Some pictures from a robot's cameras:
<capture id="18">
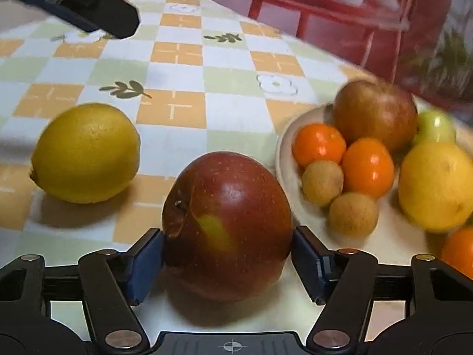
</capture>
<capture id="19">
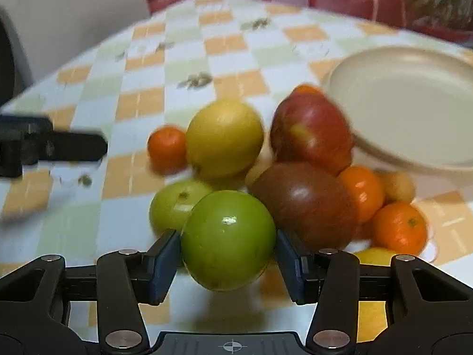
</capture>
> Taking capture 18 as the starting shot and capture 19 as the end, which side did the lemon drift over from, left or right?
left
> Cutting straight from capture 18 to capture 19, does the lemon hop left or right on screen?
right
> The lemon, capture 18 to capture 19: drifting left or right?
right
